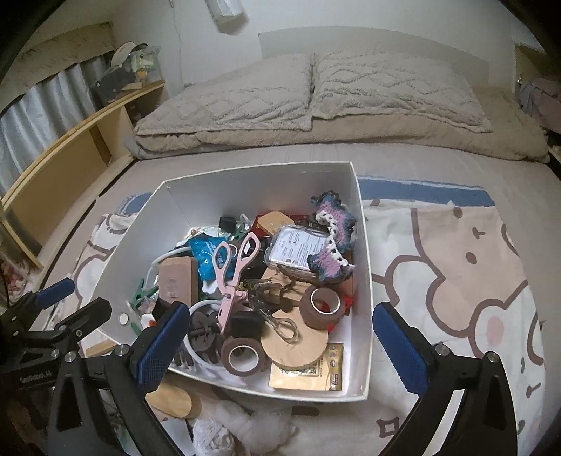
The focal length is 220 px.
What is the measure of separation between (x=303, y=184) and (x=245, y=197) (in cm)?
9.3

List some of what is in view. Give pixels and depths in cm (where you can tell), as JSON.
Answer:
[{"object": "cartoon-print blanket", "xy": [455, 281], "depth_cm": 22.9}, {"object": "white box", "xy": [364, 281]}, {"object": "clear case", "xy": [294, 249]}]

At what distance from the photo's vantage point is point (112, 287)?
22.0cm

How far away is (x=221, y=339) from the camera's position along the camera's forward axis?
0.649 feet

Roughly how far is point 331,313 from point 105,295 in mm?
277

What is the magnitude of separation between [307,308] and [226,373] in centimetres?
13.1

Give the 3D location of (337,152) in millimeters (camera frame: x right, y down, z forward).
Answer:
(151, -246, 546)

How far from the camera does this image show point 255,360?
0.18 m

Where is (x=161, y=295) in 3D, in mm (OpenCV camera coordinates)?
(-163, 72, 252)

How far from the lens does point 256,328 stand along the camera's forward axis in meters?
0.19

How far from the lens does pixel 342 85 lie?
519 mm

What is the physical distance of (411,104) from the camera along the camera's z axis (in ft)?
1.60

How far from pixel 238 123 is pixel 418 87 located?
0.61 m

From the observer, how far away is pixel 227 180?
1.009 feet

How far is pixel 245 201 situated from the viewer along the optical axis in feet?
1.10

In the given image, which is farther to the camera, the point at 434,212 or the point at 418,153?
the point at 418,153

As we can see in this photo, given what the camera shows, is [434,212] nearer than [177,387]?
No

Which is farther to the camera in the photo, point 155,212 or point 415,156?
point 415,156
